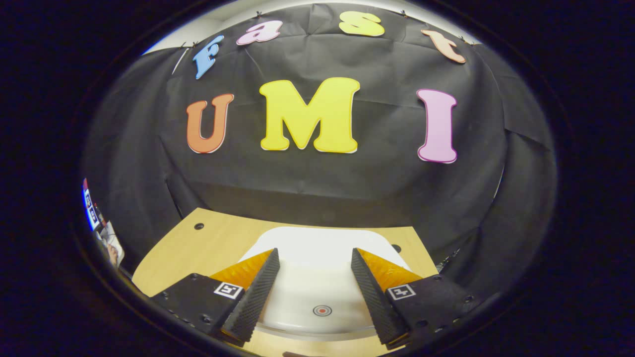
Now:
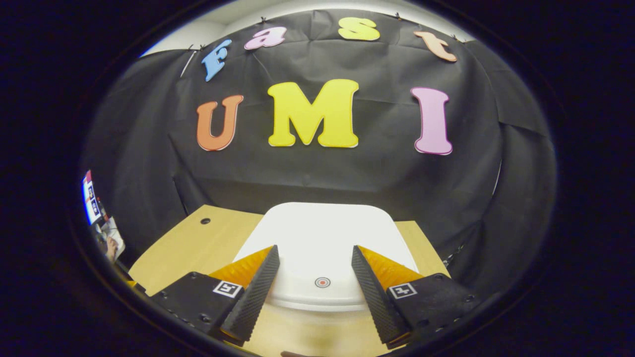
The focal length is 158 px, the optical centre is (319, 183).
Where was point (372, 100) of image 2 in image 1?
[374, 102]
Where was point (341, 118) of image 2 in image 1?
[339, 120]
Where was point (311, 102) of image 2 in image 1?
[307, 102]
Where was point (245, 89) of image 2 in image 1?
[236, 88]
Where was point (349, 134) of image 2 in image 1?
[348, 138]
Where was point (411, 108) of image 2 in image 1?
[416, 111]
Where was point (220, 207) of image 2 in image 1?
[214, 210]
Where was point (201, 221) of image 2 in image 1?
[195, 226]
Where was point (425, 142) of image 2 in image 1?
[429, 148]
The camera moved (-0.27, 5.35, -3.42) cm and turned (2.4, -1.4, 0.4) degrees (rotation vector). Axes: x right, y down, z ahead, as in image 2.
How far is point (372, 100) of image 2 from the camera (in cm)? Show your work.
In image 1: (374, 102)
Lens distortion: too large to triangulate
Depth ≈ 47.4 cm
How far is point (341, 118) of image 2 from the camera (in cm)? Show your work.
In image 1: (339, 120)
Lens distortion: too large to triangulate
Depth ≈ 52.1 cm
